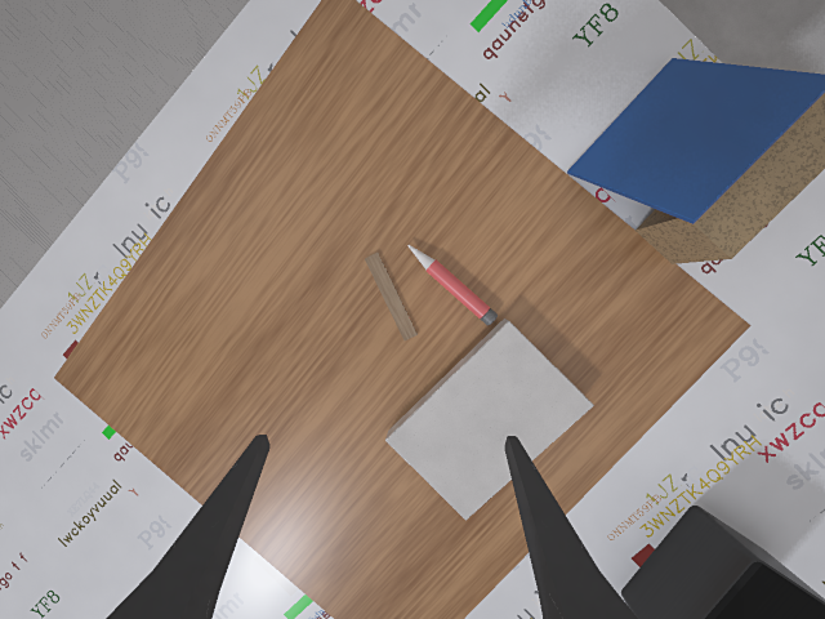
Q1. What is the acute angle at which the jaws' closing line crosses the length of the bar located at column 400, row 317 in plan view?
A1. 64 deg

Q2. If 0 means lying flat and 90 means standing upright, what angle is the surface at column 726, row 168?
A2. 39 deg

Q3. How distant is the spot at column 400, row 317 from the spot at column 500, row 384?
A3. 100 mm

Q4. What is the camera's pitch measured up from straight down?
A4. 6 deg

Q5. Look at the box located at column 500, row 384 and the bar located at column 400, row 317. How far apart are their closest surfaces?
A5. 42 mm

